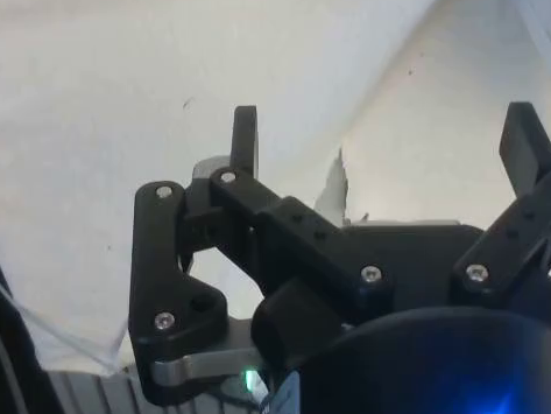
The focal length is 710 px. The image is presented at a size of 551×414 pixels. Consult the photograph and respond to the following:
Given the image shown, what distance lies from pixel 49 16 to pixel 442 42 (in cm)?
32.3

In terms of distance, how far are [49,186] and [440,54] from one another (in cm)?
39.4

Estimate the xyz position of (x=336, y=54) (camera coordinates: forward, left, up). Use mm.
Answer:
(601, -51, 129)

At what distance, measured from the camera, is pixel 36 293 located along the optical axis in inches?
32.38

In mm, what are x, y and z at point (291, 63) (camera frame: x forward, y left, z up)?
(611, -14, 123)

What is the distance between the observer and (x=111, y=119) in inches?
25.66

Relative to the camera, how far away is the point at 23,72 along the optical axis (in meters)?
0.614

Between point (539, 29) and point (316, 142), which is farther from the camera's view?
point (316, 142)

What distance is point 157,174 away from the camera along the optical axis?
2.293ft

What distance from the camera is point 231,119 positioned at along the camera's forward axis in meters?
0.652

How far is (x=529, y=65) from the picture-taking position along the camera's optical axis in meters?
0.616

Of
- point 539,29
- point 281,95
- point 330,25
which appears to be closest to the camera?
point 539,29

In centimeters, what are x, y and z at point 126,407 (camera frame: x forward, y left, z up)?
(101.5, 21.3, -28.6)

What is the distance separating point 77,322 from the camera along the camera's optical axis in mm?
864

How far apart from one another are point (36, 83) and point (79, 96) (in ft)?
0.120

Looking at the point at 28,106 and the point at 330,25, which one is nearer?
the point at 330,25

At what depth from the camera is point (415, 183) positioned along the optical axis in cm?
71.6

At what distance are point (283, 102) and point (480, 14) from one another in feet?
0.592

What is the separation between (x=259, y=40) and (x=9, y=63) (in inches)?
8.31

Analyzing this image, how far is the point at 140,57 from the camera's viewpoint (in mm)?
606

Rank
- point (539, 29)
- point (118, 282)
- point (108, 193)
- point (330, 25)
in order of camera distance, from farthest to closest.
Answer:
point (118, 282), point (108, 193), point (330, 25), point (539, 29)

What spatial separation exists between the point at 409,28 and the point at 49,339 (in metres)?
0.588

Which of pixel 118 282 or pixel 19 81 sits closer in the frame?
pixel 19 81
